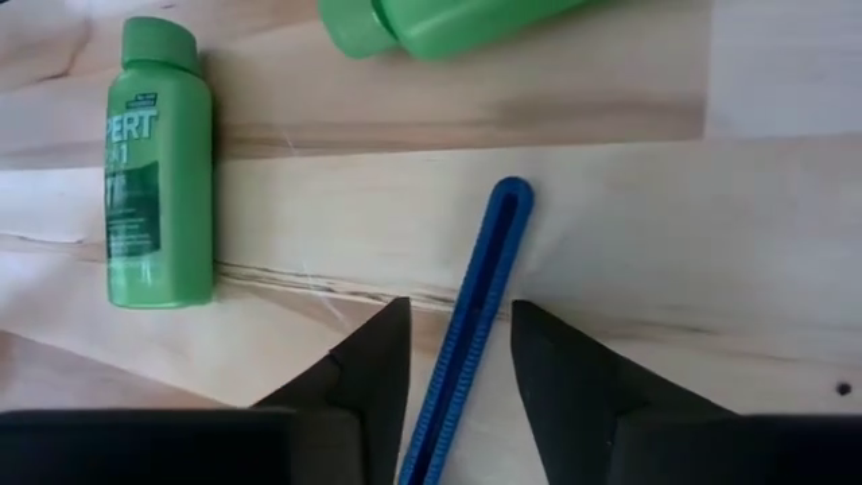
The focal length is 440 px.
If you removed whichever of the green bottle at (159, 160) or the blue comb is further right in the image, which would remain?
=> the green bottle
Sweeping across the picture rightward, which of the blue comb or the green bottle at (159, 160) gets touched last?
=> the blue comb
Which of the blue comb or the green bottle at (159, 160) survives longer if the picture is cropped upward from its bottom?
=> the green bottle
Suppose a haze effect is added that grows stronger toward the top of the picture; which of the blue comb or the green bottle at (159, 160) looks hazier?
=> the green bottle
